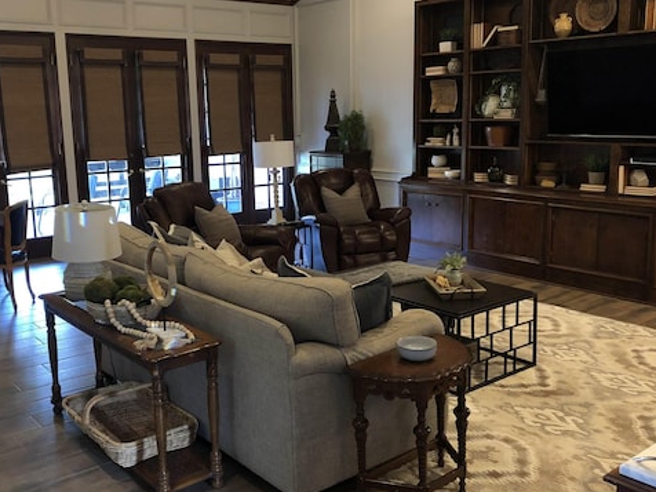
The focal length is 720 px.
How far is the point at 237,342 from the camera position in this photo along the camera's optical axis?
305cm

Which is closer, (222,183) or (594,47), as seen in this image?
(594,47)

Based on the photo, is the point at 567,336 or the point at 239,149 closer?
the point at 567,336

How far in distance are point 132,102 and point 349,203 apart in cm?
321

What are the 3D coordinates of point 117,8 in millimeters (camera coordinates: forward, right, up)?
(8089, -2378, 2682)

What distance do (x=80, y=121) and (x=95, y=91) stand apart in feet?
1.30

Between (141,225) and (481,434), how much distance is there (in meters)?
5.32

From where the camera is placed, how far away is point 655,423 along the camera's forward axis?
12.2ft

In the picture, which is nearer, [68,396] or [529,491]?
[529,491]

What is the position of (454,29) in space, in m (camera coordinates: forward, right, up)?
(7.55, 1.30, 2.24)

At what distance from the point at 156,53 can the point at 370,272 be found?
4.18 metres

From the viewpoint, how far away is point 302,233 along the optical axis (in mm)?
7436

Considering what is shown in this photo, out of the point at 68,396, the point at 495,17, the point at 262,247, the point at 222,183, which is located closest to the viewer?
the point at 68,396

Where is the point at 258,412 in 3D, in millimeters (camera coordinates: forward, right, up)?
(3000, -290, -693)

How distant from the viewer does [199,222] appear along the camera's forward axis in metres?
5.94

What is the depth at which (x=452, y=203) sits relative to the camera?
733 cm

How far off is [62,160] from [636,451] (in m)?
6.55

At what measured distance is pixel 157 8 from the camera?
8.40 meters

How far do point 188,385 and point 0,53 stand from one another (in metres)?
5.46

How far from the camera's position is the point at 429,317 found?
332cm

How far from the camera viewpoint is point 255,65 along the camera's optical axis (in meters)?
9.42

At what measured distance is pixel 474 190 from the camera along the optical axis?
7.08 metres

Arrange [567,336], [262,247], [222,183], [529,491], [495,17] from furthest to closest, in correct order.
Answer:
[222,183] > [495,17] > [262,247] > [567,336] > [529,491]
